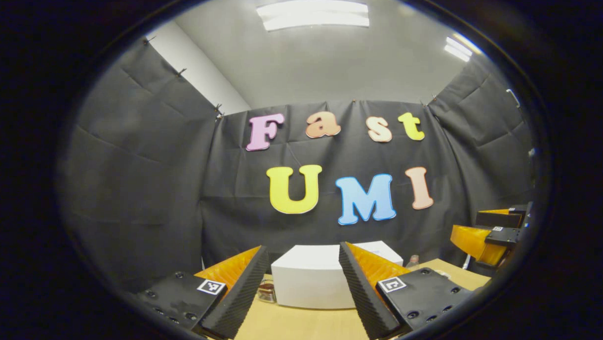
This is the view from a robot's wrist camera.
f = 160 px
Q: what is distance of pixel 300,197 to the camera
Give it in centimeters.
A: approximately 96.4 centimeters
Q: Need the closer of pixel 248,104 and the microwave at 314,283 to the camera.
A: the microwave at 314,283
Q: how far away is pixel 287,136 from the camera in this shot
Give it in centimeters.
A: approximately 115.8 centimeters
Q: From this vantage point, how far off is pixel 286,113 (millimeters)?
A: approximately 1259 millimeters
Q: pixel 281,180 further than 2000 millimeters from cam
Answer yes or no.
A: no
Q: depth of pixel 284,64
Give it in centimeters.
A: approximately 199.0 centimeters
